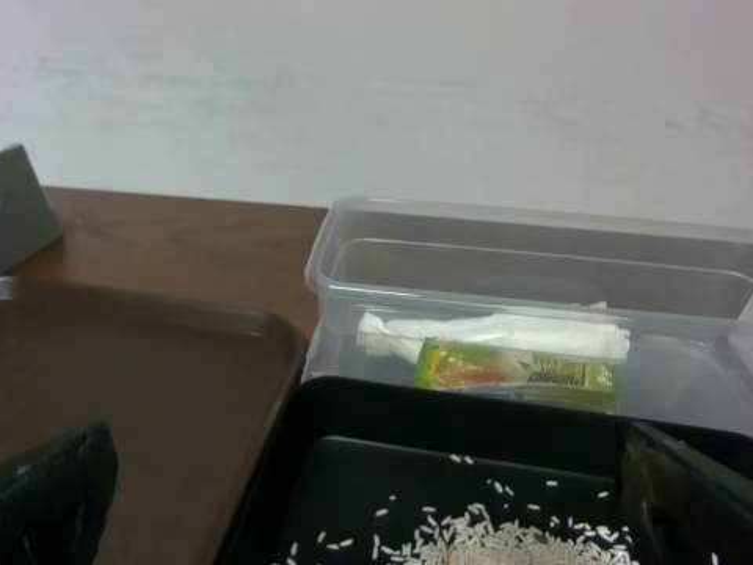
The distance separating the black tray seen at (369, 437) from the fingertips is 0.225 meters.
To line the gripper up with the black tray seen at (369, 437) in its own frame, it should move 0.005 meters right and 0.146 meters down.
